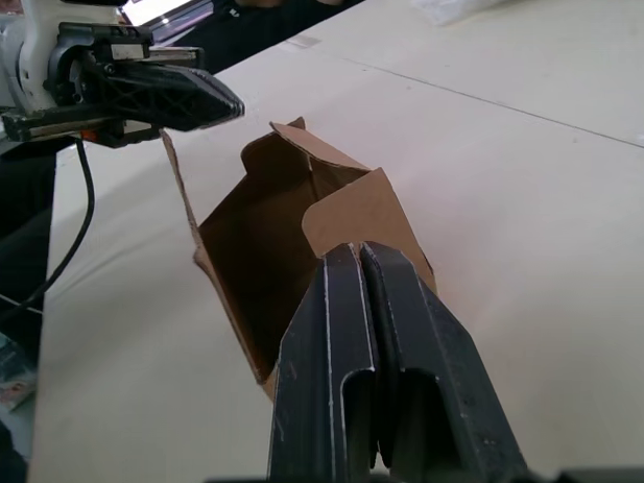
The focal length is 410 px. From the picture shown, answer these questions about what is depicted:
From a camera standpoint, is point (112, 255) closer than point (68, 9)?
No

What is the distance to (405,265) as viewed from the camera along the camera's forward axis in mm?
78

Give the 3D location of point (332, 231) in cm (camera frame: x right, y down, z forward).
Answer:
(0.3, -0.3, 11.7)

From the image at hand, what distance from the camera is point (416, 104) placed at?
345 mm

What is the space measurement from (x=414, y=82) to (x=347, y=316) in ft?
1.174

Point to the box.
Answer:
(253,263)

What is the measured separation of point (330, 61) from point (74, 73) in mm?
344

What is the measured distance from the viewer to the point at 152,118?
0.638ft

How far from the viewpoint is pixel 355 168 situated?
136 millimetres

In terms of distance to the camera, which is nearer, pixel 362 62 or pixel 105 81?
pixel 105 81

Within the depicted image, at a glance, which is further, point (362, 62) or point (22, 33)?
point (362, 62)

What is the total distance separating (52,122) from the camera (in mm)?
189

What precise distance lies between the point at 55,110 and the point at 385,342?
203 mm

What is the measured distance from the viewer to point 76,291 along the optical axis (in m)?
0.306

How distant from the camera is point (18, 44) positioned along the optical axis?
0.215m

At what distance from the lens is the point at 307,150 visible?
154mm

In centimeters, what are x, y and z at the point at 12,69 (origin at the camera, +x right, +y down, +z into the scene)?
(-17.0, -9.4, 22.2)

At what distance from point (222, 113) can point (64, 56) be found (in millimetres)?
89
